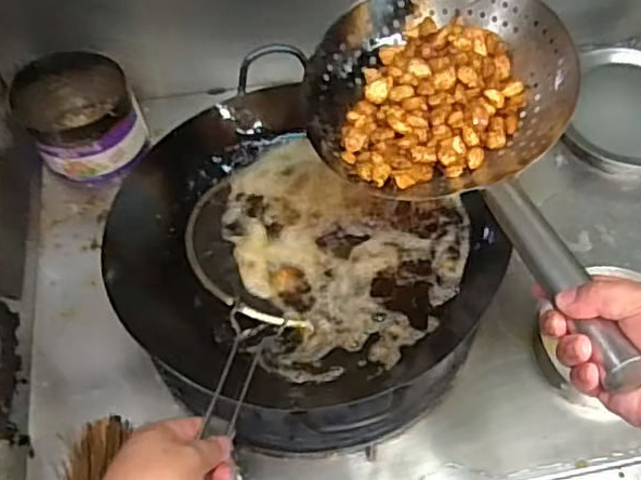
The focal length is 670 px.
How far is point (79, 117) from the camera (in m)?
0.904
